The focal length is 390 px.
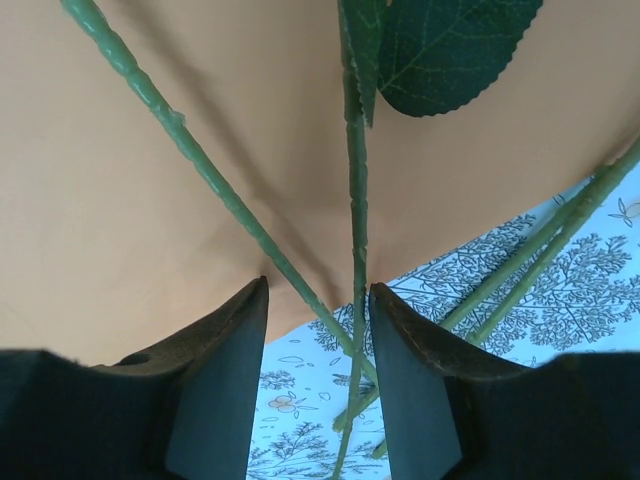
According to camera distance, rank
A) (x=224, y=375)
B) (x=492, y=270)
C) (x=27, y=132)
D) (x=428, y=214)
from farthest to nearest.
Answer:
(x=492, y=270)
(x=428, y=214)
(x=27, y=132)
(x=224, y=375)

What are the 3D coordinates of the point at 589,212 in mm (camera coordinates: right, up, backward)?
(97, 9, -141)

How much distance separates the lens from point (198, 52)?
9.9 centimetres

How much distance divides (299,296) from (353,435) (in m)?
0.132

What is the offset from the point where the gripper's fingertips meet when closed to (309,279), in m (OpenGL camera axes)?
(-0.003, 0.004, -0.001)

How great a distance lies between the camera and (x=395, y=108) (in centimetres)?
10.5

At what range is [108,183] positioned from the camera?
0.120 meters

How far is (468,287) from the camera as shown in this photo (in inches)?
6.41

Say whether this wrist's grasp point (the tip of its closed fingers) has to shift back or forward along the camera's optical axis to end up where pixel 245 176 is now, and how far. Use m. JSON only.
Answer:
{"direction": "back", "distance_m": 0.027}

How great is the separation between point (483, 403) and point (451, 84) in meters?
0.075

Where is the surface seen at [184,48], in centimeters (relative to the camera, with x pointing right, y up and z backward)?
(-3.5, 4.8, -9.8)

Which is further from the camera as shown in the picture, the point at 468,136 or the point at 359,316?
the point at 359,316

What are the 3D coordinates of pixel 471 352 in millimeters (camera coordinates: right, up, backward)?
(31, -24, -81)

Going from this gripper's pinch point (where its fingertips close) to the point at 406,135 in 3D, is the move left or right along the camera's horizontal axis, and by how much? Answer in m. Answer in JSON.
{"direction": "right", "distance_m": 0.027}

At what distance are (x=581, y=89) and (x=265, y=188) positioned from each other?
0.098 metres

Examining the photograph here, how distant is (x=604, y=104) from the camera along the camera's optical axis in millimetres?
116

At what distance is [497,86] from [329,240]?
0.071m

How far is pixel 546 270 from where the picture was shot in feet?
0.526

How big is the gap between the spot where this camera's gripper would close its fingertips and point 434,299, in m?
0.052

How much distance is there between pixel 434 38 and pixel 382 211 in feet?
0.192

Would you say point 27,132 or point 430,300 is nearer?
point 27,132

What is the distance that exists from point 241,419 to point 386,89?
94mm

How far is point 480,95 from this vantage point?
0.112 meters

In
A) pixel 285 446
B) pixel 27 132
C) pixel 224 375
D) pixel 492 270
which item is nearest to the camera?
pixel 224 375

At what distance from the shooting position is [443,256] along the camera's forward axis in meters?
0.150

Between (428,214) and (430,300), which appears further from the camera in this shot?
(430,300)

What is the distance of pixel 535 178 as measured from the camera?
131mm
